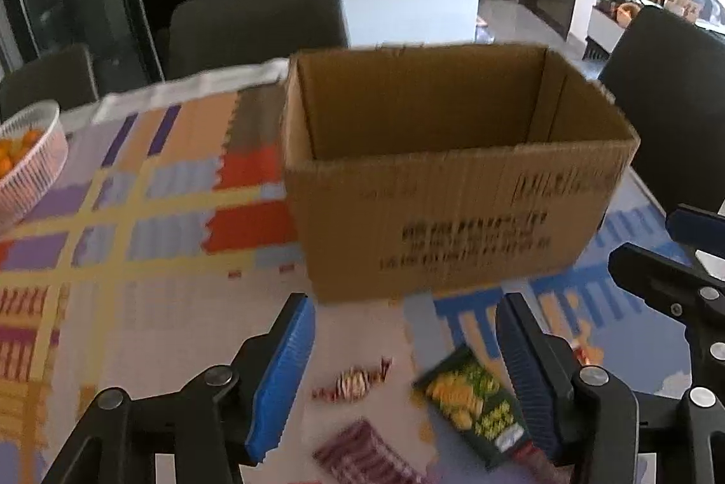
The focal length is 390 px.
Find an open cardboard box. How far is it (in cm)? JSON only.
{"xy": [448, 208], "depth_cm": 23.9}
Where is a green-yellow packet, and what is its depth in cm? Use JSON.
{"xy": [474, 402], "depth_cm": 24.0}
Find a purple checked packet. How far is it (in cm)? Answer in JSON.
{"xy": [388, 479], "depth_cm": 20.8}
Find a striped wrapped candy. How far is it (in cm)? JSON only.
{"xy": [351, 381], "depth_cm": 25.0}
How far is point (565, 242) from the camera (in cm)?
29.5
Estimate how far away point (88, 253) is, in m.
0.33
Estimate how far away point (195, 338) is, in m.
0.28
